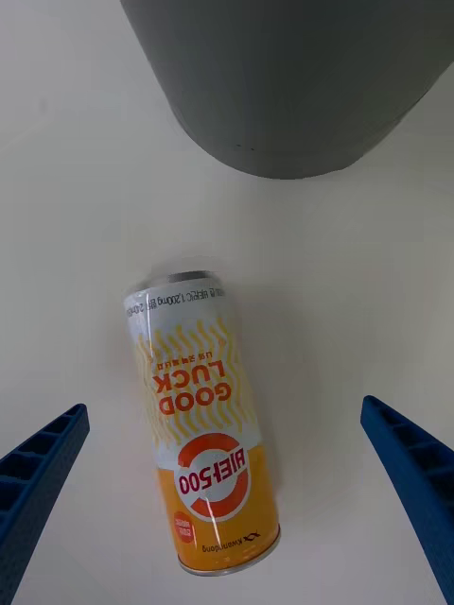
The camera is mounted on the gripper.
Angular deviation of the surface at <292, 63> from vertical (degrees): 6 degrees
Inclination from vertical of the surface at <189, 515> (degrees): 62 degrees
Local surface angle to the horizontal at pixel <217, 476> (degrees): 16 degrees
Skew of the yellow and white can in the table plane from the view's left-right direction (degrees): 78 degrees
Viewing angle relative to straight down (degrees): 7 degrees
